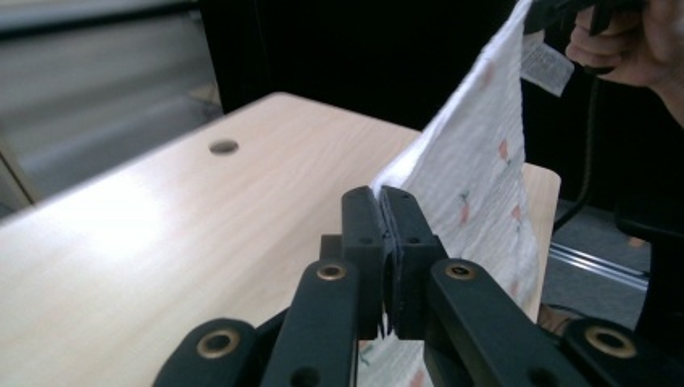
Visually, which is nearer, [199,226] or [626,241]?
[199,226]

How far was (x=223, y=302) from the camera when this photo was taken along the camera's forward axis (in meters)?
0.36

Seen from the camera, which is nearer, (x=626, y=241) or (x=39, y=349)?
(x=39, y=349)

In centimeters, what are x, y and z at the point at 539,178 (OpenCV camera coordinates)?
(31.5, -2.5, 55.6)

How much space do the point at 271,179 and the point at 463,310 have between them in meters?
0.49

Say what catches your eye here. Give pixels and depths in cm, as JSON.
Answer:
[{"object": "small white label", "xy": [547, 66], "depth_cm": 28.8}]

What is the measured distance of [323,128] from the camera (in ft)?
2.20

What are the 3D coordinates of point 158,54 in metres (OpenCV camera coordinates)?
(-0.813, -0.620, 1.542)

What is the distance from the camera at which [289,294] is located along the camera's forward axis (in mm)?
371

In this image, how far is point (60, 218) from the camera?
1.472ft

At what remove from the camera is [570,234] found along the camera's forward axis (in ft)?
4.62

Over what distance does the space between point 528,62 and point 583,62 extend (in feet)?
0.29

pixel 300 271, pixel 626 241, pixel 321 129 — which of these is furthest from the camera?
pixel 626 241

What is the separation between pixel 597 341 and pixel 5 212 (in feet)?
5.66

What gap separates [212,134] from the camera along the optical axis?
63.5 cm

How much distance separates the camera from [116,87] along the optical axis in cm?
144.4

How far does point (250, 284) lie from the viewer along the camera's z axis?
37.8cm

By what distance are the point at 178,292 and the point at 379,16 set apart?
3.432 ft
